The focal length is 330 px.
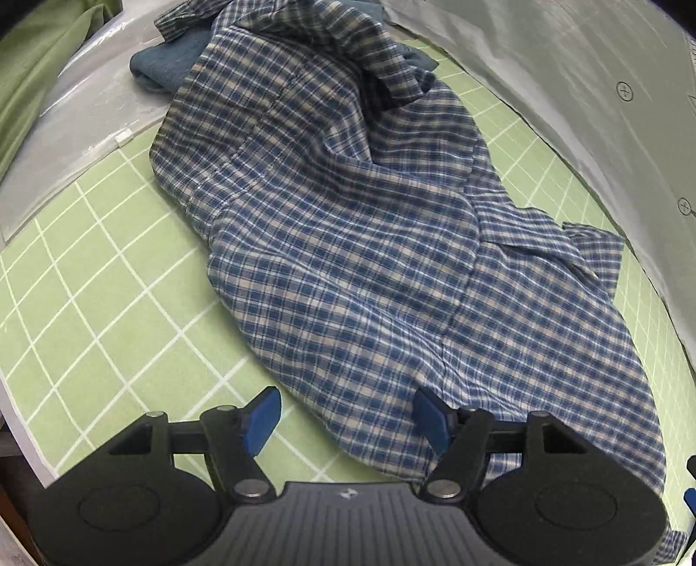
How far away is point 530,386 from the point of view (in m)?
0.184

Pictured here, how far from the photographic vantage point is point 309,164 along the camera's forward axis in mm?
188

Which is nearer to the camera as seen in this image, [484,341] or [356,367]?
[356,367]

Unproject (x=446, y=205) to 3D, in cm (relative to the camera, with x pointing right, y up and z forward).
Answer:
(5.7, 6.3, 17.1)

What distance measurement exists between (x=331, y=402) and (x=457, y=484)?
10.1 cm

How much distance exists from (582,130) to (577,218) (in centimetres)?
17.0

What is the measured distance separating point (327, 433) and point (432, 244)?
12.3 cm

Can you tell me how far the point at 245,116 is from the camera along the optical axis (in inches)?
6.85

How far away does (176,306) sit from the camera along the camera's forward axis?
17.9 centimetres

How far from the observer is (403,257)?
0.178 m

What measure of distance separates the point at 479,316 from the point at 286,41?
21.1 centimetres

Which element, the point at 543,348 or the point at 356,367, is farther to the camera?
the point at 543,348

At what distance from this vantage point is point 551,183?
0.327 m

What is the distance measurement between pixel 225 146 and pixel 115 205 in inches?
3.81

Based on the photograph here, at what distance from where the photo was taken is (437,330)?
182mm

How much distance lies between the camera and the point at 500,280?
180 millimetres

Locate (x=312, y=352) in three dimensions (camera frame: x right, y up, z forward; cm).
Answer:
(-1.7, -1.7, 15.6)

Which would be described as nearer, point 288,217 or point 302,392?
point 302,392

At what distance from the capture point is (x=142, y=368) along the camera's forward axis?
0.163 metres

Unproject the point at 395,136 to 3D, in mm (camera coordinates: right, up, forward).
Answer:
(33, 121, 193)

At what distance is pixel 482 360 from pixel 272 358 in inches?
4.80
